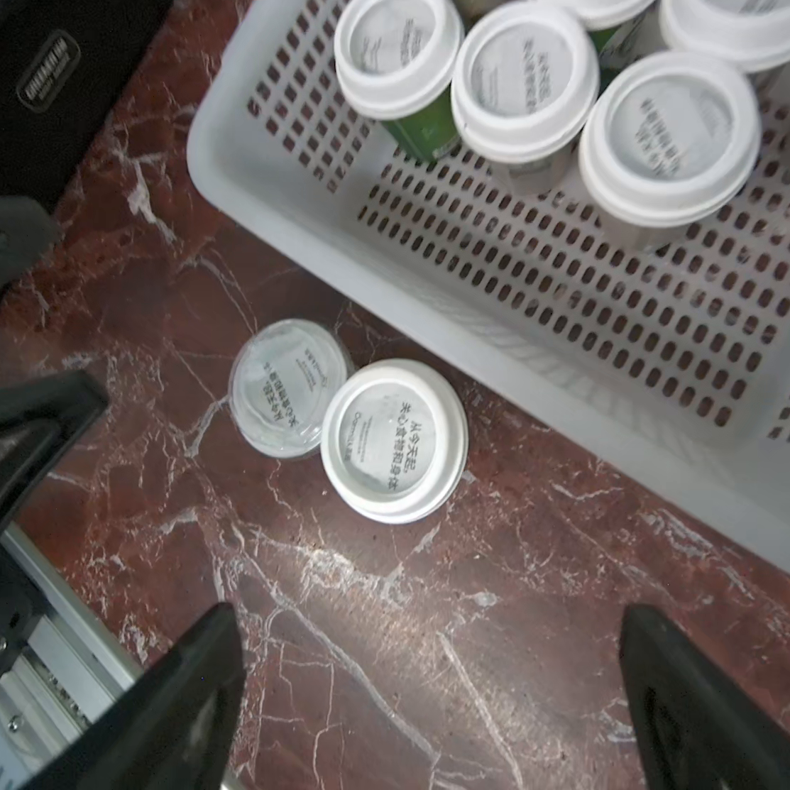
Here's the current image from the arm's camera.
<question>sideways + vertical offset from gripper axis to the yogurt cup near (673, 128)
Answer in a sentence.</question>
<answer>Shift 108 millimetres to the right and 77 millimetres up.</answer>
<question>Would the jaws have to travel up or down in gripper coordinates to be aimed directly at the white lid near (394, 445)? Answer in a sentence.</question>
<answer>For pointing at the white lid near (394, 445), the required vertical shift in the gripper's frame is down.</answer>
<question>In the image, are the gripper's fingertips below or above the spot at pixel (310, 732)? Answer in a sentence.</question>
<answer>The gripper's fingertips appear above the spot at pixel (310, 732) in the image.</answer>
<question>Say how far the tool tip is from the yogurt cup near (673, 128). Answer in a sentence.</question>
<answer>I'd put it at 216 millimetres.</answer>
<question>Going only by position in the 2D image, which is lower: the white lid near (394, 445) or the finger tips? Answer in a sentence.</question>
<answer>The finger tips are lower in the 2D image.</answer>
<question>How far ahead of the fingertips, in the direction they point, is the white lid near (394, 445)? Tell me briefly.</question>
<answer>126 millimetres along the approach axis.</answer>
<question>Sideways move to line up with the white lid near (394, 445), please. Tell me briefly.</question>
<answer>Probably 18 millimetres to the left.</answer>
